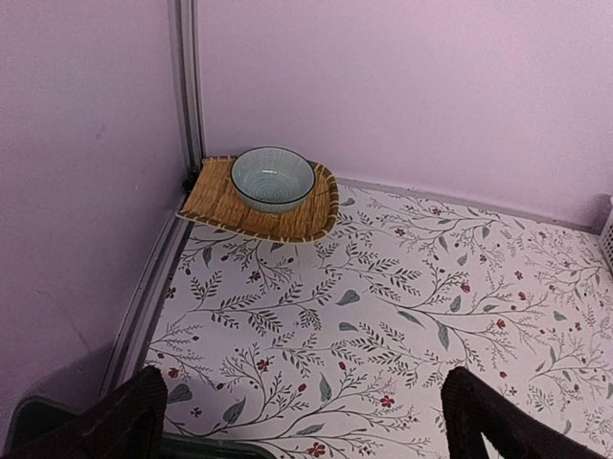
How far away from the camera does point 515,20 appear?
1.042ft

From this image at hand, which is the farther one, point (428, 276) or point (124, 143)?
point (428, 276)

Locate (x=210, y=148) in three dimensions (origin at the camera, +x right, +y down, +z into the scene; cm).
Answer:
(-16.2, -13.2, 53.8)

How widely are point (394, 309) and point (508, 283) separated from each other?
20.3 cm

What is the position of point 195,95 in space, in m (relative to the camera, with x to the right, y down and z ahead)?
(-0.163, -0.196, 0.449)

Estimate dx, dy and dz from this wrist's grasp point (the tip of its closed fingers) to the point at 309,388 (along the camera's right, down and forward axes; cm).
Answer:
(0.6, 11.9, 21.7)

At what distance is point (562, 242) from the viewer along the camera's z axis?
0.501m

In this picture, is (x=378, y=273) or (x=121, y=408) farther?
(x=378, y=273)

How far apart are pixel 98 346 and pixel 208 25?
0.438 metres

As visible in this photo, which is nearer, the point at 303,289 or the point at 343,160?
the point at 303,289

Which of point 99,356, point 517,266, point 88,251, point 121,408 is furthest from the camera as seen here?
point 517,266

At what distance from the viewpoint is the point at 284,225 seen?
0.440m

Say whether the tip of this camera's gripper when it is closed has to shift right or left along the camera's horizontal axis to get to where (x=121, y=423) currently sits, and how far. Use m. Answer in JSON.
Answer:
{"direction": "left", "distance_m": 0.048}

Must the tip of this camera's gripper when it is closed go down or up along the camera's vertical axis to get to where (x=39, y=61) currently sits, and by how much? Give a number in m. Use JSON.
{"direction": "up", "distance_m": 0.174}

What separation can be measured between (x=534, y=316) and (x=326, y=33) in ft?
1.641

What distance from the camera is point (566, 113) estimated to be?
39.6 cm

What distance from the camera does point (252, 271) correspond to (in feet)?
1.315

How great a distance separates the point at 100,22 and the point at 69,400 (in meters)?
0.382

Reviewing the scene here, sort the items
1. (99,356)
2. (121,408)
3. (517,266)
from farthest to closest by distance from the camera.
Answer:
1. (517,266)
2. (99,356)
3. (121,408)

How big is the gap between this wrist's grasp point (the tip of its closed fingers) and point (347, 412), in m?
0.250

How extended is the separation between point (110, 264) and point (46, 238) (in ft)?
0.396

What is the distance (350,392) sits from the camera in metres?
0.311

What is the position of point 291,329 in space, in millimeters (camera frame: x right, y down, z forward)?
(-14, 117, 354)

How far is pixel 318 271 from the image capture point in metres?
0.411

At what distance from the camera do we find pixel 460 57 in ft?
1.238

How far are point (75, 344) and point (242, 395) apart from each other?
18.7 cm

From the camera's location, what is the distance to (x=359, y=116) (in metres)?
0.469
